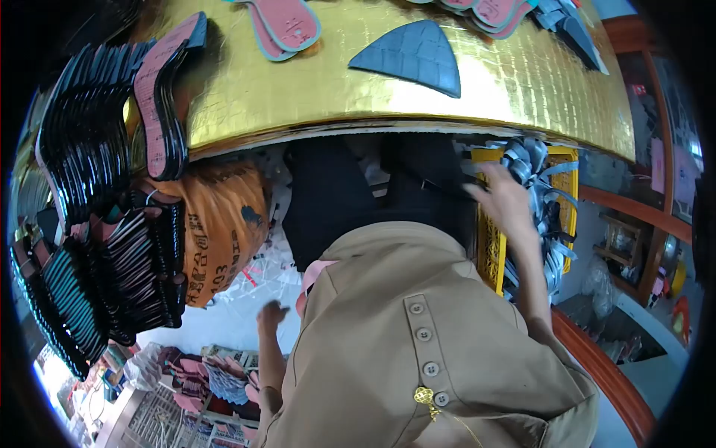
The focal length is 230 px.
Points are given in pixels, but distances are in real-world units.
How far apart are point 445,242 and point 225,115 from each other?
370mm

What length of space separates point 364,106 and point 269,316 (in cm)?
50.0

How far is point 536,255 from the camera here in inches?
10.27

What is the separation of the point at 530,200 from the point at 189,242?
88.1 centimetres

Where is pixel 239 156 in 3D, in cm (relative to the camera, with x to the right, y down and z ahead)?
(-54.9, -34.1, 91.6)

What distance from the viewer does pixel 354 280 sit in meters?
0.266

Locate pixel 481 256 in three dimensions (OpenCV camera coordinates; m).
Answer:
(0.342, 0.072, 0.576)

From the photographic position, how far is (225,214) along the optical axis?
1.721 feet

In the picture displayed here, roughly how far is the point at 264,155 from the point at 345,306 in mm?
918

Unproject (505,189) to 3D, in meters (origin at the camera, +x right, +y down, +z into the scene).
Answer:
(0.214, -0.061, 0.284)

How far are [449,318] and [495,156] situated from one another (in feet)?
1.306

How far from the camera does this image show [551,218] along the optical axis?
49.7 centimetres

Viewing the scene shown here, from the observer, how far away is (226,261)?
21.15 inches

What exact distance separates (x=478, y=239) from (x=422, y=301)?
470 millimetres

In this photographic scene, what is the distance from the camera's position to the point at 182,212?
0.399 metres

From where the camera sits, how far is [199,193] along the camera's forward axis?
444 mm

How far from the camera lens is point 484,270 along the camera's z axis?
1.902 ft

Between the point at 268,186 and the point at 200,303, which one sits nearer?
the point at 200,303

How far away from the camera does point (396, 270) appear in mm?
260
